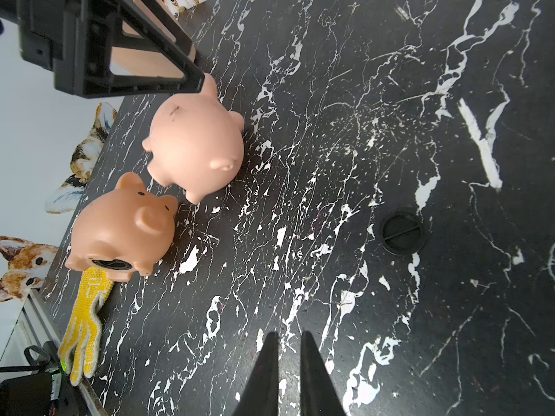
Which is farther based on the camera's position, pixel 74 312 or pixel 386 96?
pixel 74 312

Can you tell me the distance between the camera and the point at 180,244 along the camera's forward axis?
1.122 ft

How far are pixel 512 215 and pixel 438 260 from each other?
5.7 centimetres

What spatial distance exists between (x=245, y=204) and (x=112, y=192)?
0.164 meters

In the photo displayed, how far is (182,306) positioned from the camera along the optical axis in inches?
11.99

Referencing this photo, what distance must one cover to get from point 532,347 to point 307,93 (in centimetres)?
29.5

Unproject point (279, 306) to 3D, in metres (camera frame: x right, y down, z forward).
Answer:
(0.002, 0.093, 0.234)

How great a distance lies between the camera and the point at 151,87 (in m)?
0.169

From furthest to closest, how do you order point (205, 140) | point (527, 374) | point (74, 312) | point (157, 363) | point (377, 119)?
point (74, 312), point (157, 363), point (205, 140), point (377, 119), point (527, 374)

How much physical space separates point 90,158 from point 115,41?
0.626 metres

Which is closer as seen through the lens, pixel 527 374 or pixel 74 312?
pixel 527 374

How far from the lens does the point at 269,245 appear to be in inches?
10.27

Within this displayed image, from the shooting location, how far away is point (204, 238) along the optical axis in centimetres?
32.0

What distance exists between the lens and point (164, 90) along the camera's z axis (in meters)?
0.175

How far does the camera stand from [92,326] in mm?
387

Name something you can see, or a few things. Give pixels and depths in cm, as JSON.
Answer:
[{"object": "pale pink piggy bank", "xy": [197, 144], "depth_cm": 25.4}, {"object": "darker tan piggy bank", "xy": [125, 231], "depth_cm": 28.3}, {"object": "loose black plug", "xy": [403, 232], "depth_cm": 18.8}]

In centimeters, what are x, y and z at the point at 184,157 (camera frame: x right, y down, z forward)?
(-9.9, -5.0, 25.7)

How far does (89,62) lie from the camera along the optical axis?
0.142 m
